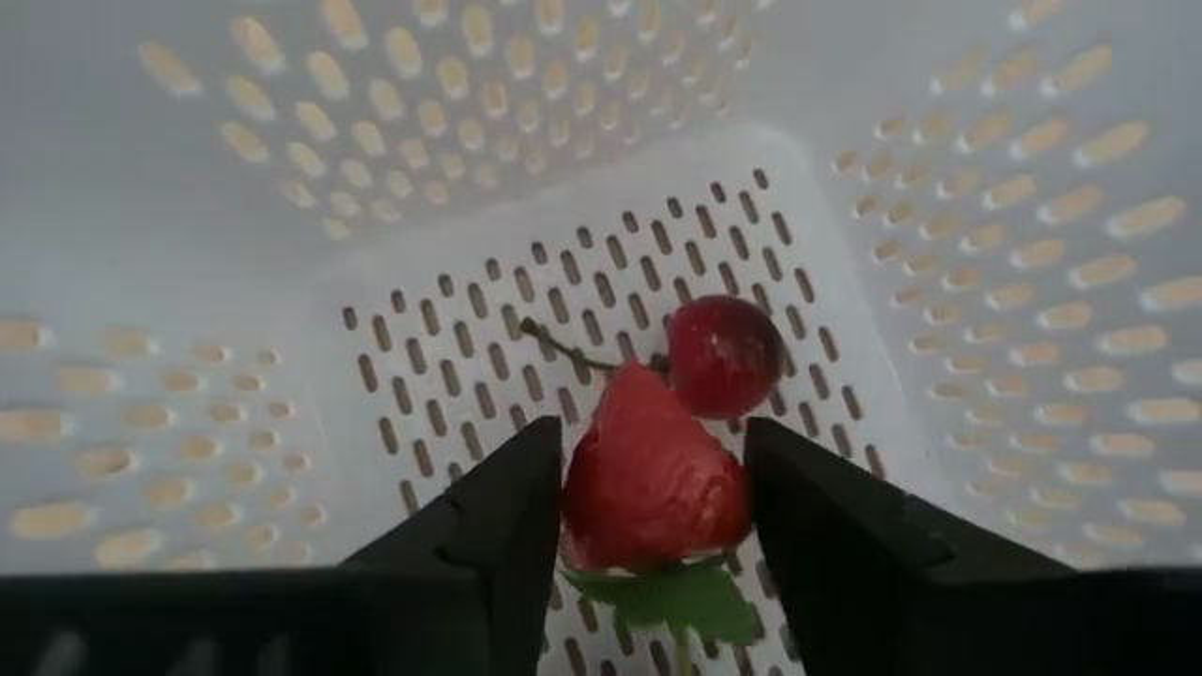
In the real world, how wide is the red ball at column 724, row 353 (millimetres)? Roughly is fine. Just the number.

24

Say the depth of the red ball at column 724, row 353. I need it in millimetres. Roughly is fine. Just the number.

118

